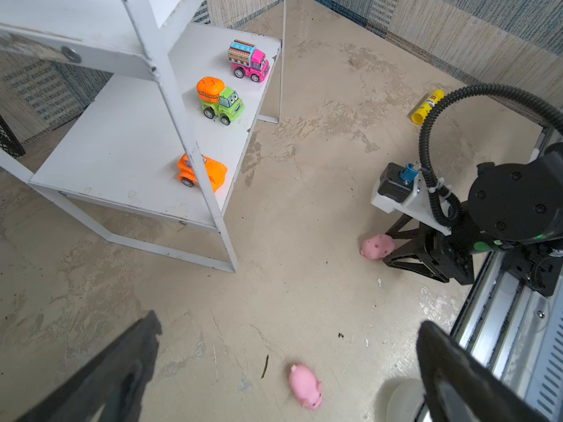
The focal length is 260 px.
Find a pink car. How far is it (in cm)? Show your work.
Pixel: (248, 59)
Opposite edges: (228, 56), (268, 68)
Span in pixels = √((268 − 228)² + (68 − 56)²) = 42 px
True span ≈ 5.1 cm
Distance = focal length × true span / span in pixels = 260 × 5.1 / 42 = 31.6 cm
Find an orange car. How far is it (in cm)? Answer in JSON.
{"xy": [217, 170], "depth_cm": 26.4}
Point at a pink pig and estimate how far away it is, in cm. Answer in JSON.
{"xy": [303, 381], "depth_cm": 31.5}
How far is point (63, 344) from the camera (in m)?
0.34
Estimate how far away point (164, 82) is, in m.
0.12
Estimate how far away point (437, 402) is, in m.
0.08
